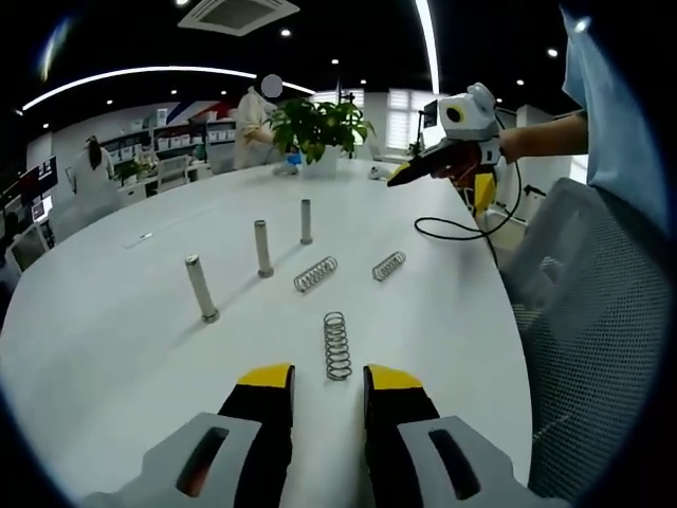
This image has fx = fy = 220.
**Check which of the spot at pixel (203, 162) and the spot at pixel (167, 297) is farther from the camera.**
spot at pixel (203, 162)

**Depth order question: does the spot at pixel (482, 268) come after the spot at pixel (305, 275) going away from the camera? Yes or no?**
yes

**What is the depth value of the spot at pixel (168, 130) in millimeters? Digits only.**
3616

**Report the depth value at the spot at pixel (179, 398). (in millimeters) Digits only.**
98

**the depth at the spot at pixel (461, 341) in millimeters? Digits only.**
149

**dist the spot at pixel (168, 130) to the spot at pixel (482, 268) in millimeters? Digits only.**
6304

